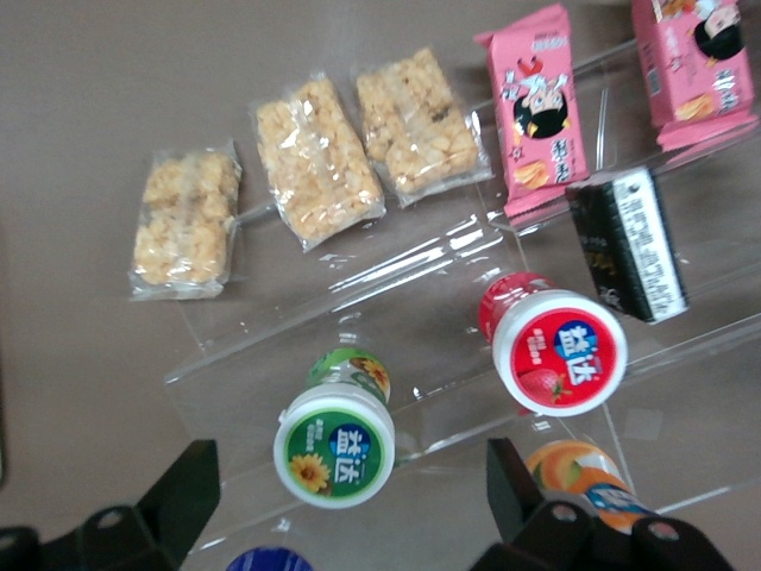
The sideways direction that takes the gripper toward the red gum at pixel (549, 345) is right.
from the camera's view, the green gum at pixel (335, 434) is, relative to the red gum at pixel (549, 345), on the left.
The vertical direction in the picture that takes the green gum at pixel (335, 434) to the red gum at pixel (549, 345) is up.
